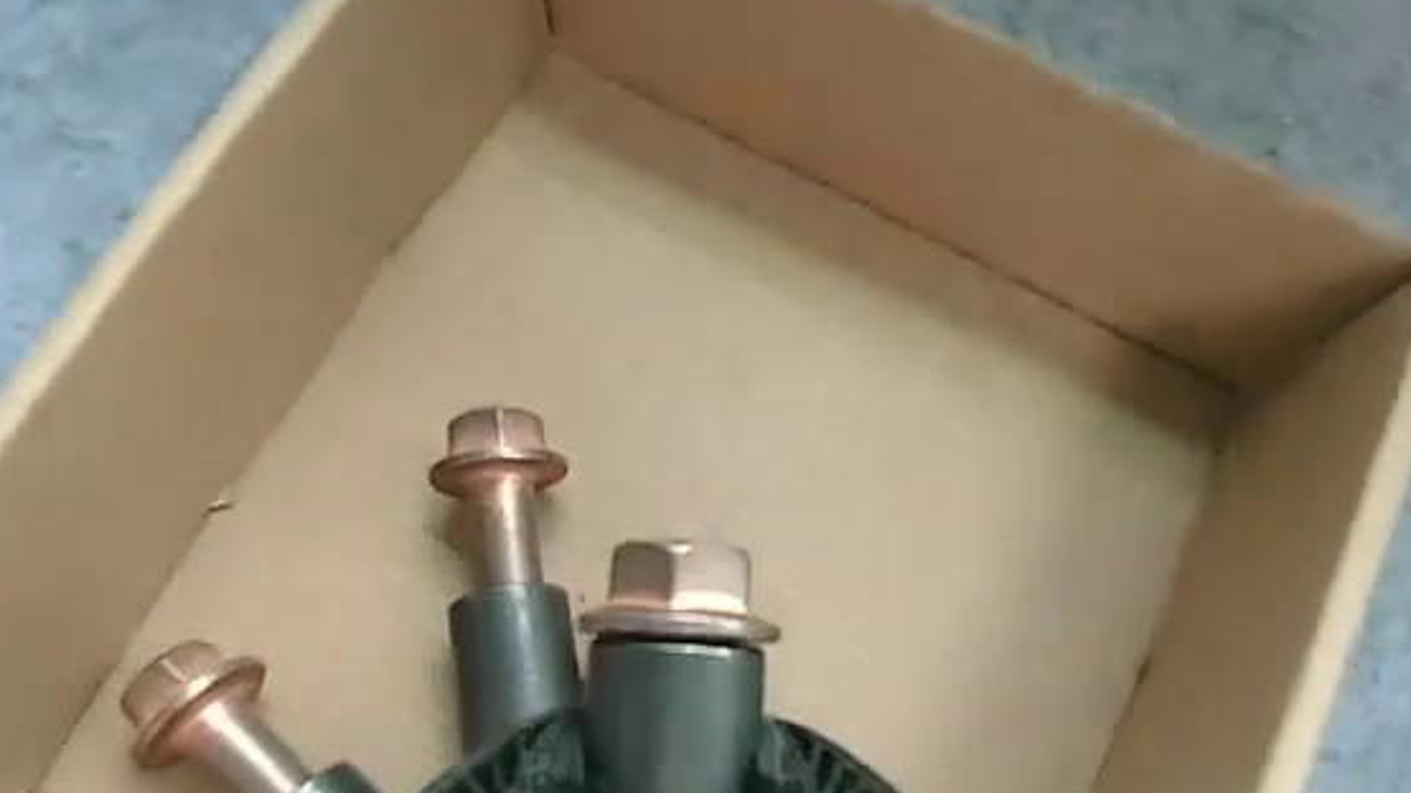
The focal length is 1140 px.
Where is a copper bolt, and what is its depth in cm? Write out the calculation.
Position in the image: (189, 700)
Edges: (129, 683), (291, 750)
Span in pixels = √((291 − 129)² + (750 − 683)²) = 175 px
Physical span ≈ 2.3 cm
Depth = focal length × physical span / span in pixels = 1140 × 2.3 / 175 = 15.0 cm
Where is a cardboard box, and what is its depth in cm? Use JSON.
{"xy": [1048, 400], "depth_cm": 20.0}
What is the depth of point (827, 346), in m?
0.20
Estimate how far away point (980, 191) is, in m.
0.19
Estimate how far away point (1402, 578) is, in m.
0.20
